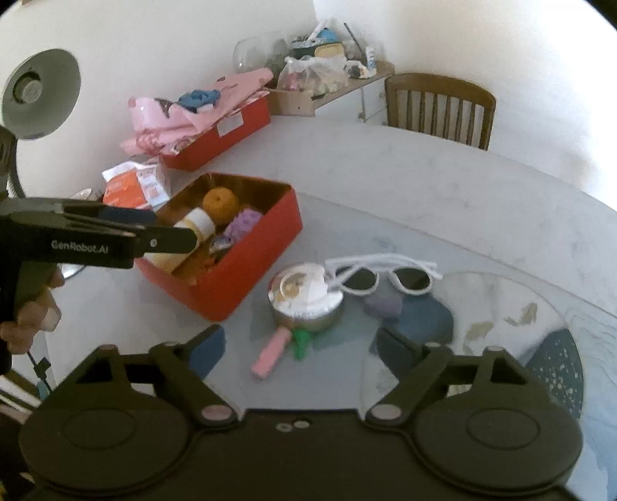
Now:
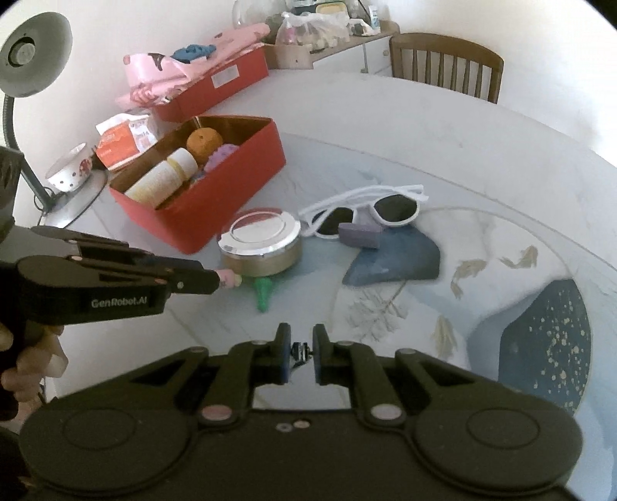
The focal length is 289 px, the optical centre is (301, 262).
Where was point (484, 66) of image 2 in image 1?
[477, 105]
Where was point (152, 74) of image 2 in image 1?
[159, 120]
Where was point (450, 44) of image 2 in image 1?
[444, 84]
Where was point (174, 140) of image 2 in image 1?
[188, 198]
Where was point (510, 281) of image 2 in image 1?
[514, 338]
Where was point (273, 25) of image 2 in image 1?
[274, 68]
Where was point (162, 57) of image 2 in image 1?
[170, 104]
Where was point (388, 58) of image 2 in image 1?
[384, 100]
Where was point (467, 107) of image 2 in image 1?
[470, 163]
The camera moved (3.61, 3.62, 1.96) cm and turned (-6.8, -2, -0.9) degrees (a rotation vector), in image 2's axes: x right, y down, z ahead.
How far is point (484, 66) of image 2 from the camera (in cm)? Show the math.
Same point in image 1: (477, 105)
Lens distortion: too large to triangulate
Depth by eye ≈ 67.6 cm
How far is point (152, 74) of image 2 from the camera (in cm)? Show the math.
Same point in image 1: (159, 120)
Lens distortion: too large to triangulate
Depth by eye ≈ 43.9 cm
